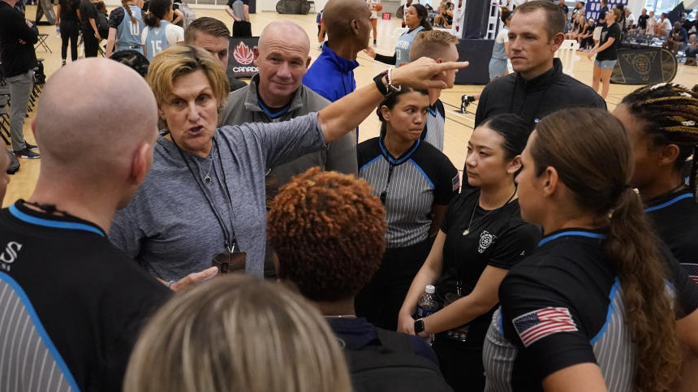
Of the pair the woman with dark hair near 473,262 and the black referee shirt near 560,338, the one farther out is the woman with dark hair.
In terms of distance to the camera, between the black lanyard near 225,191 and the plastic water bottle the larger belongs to the plastic water bottle.
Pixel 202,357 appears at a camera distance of 3.4 feet.
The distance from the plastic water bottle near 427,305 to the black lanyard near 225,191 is 2.2 feet.
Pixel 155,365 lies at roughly 3.4 feet from the camera.
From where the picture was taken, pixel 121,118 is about 4.5 feet away.
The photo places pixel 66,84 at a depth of 4.5 feet.
